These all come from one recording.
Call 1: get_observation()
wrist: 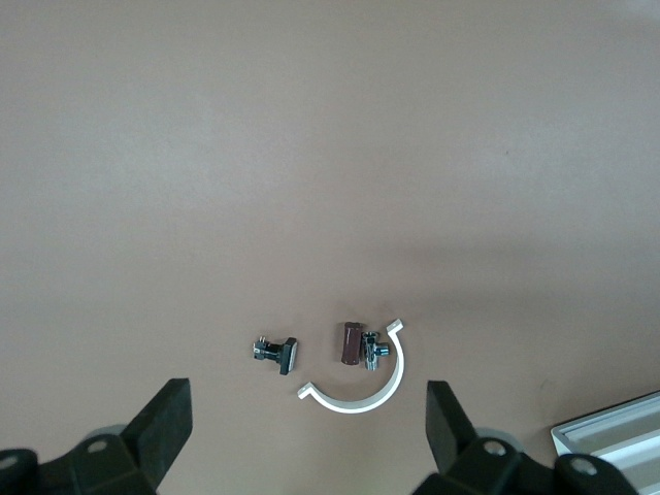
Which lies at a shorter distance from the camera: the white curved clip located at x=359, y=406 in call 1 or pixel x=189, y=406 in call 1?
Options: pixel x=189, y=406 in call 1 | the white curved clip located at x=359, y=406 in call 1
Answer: pixel x=189, y=406 in call 1
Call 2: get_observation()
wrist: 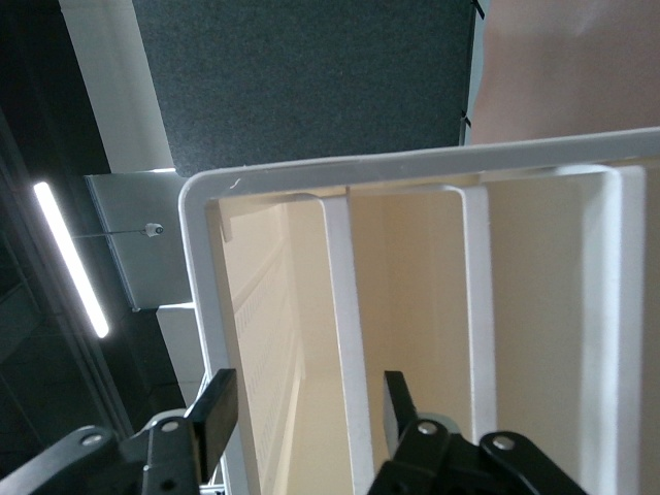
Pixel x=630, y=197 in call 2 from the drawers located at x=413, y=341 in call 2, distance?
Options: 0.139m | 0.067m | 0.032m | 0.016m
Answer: 0.139m
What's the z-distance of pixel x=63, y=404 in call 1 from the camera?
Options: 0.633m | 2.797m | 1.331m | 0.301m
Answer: 0.633m
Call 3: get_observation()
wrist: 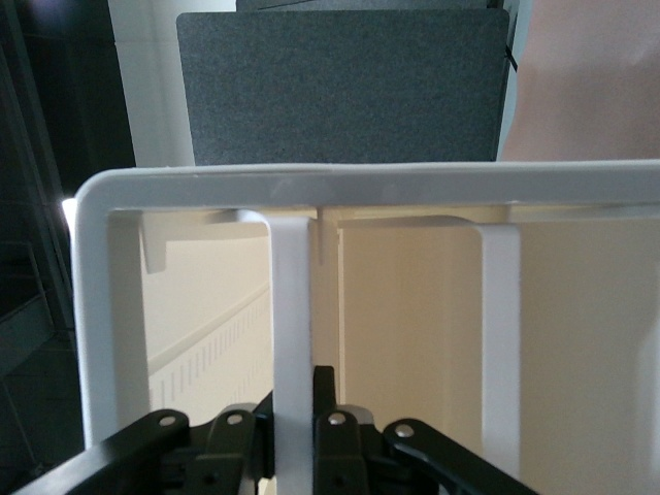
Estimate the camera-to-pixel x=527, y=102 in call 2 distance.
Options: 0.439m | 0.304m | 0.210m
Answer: 0.439m
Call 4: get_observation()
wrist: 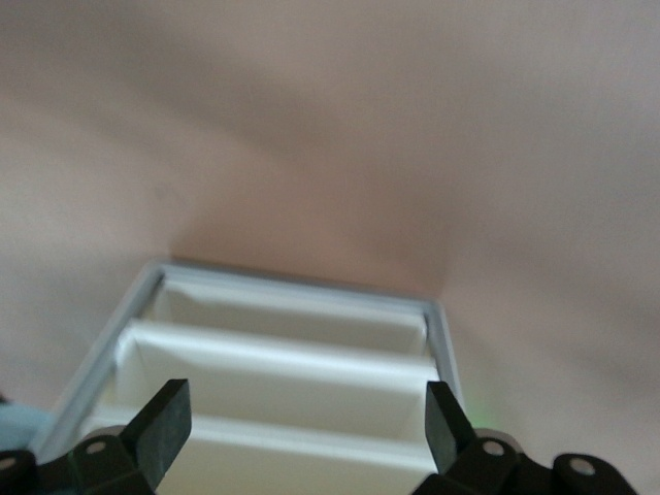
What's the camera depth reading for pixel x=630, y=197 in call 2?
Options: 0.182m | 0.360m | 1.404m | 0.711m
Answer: 0.182m
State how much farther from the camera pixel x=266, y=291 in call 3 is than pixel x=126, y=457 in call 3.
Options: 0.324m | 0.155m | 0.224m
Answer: 0.224m
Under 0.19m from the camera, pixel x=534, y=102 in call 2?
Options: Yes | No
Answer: No
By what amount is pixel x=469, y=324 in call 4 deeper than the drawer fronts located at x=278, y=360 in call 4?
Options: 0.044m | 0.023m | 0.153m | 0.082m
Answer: 0.082m
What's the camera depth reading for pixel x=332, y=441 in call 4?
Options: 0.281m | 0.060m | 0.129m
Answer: 0.281m
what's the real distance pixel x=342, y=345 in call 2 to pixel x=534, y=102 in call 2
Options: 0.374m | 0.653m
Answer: 0.374m
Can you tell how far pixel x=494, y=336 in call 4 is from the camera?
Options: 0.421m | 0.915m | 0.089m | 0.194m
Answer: 0.421m
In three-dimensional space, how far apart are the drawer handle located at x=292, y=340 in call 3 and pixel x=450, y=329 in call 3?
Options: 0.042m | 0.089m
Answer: 0.089m
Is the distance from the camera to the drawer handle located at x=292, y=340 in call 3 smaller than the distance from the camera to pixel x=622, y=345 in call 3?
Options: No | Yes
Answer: Yes
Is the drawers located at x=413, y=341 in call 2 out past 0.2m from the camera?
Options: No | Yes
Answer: Yes
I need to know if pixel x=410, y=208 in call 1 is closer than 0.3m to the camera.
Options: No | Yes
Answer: No
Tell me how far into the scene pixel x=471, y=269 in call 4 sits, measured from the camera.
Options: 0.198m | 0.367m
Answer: 0.367m
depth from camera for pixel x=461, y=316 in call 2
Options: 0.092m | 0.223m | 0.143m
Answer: 0.223m
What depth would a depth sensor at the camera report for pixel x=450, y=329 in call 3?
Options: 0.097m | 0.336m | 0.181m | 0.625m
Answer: 0.181m
